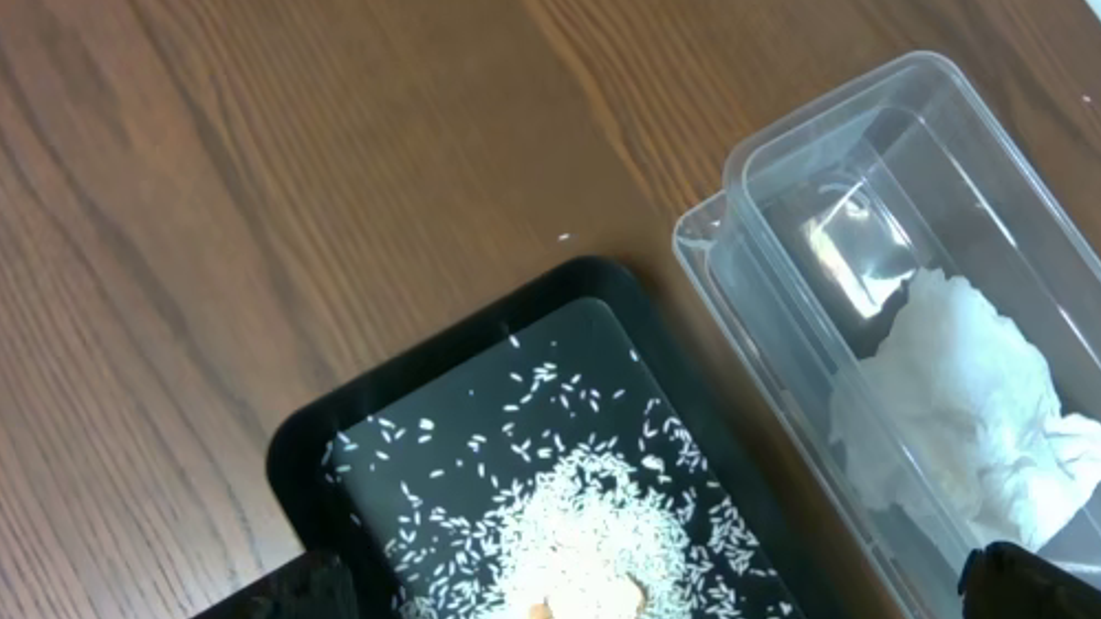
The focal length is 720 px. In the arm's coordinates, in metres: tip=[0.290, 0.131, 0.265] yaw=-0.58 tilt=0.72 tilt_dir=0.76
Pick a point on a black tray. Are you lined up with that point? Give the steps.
Black tray: at (613, 327)
Spot straight below the gripper: (545, 525)
Gap right in the picture ≈ 0.033 m
Gap up in the picture ≈ 0.105 m
Picture right, in the arm's axes = (cos(yaw), sin(yaw)) = (cos(-0.58), sin(-0.58)) = (0.836, -0.548)
Picture up, in the arm's axes = (-sin(yaw), cos(yaw)) = (0.548, 0.836)
Move = gap right × picture right + gap up × picture up = 0.033 × (0.836, -0.548) + 0.105 × (0.548, 0.836) = (0.085, 0.070) m
Target = tip + move = (0.290, 0.131) + (0.085, 0.070) = (0.375, 0.201) m
Length of the move = √(0.085² + 0.070²) = 0.110 m
Lined up (within 0.02 m)? 0.110 ≥ 0.02, so no
